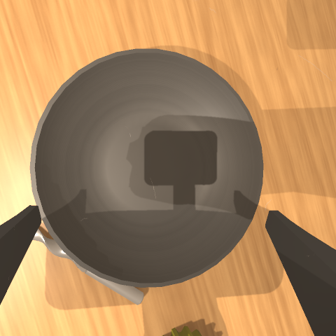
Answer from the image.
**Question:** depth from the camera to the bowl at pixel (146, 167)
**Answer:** ~202 millimetres

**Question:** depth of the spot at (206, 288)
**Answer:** ~218 millimetres

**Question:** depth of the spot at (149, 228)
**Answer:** ~199 millimetres

